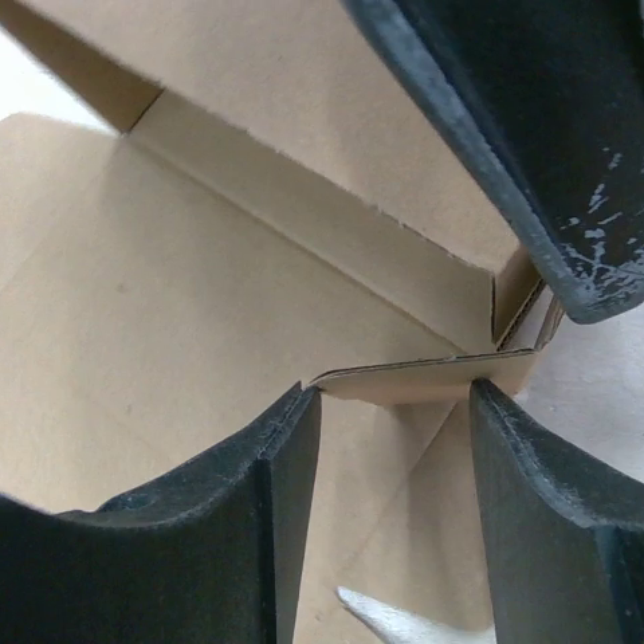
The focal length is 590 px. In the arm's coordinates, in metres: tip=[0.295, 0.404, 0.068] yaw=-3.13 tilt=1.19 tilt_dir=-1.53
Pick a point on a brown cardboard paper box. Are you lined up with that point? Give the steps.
Brown cardboard paper box: at (240, 248)
Spot straight below the gripper: (407, 421)
Error right in the picture ≈ -0.063 m
Error up in the picture ≈ 0.067 m
Picture right, in the arm's axes = (cos(yaw), sin(yaw)) = (cos(-3.13), sin(-3.13)) = (-1.000, -0.012)
Picture up, in the arm's axes = (-sin(yaw), cos(yaw)) = (0.012, -1.000)
Move = error right · picture right + error up · picture up = -0.063 · (-1.000, -0.012) + 0.067 · (0.012, -1.000) = (0.064, -0.066) m
Target = tip + move = (0.295, 0.404) + (0.064, -0.066) = (0.359, 0.338) m
Length of the move = √(0.064² + (-0.066)²) = 0.092 m
Lined up (within 0.02 m)? 0.092 ≥ 0.02, so no
